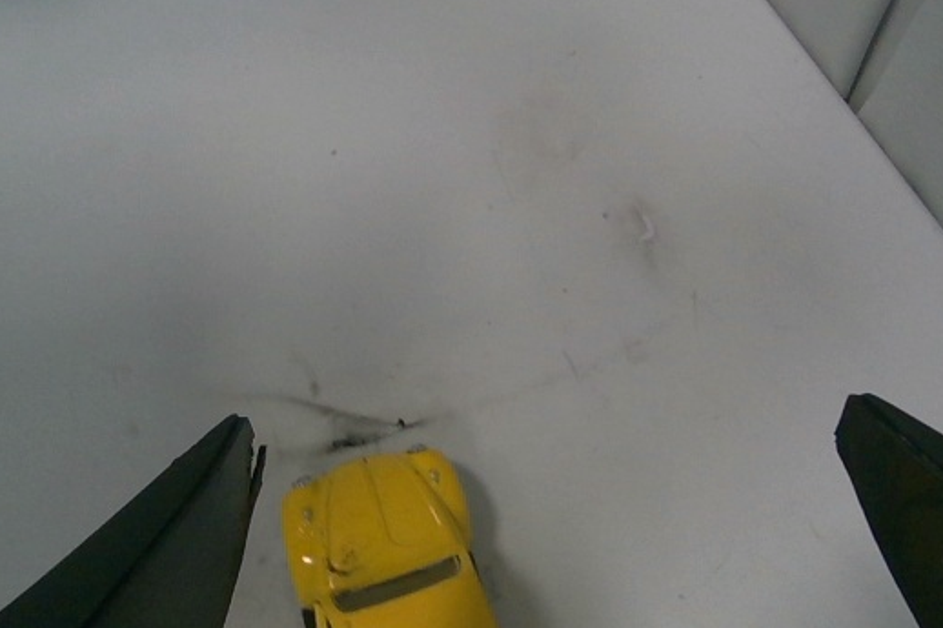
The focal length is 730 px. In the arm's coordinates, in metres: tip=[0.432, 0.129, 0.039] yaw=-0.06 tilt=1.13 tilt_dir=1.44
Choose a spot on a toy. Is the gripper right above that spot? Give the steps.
Toy: at (388, 559)
Going straight down, the gripper lands at: (437, 552)
Error right in the picture ≈ -0.011 m
Error up in the picture ≈ -0.003 m
Picture right, in the arm's axes = (cos(yaw), sin(yaw)) = (cos(-0.06), sin(-0.06)) = (0.998, -0.060)
Picture up, in the arm's axes = (-sin(yaw), cos(yaw)) = (0.060, 0.998)
Move = error right · picture right + error up · picture up = -0.011 · (0.998, -0.060) + (-0.003) · (0.060, 0.998) = (-0.011, -0.002) m
New position = tip + move = (0.432, 0.129) + (-0.011, -0.002) = (0.421, 0.127) m
Length of the move = √((-0.011)² + (-0.002)²) = 0.011 m
Lined up (within 0.02 m)? 0.011 < 0.02, so yes
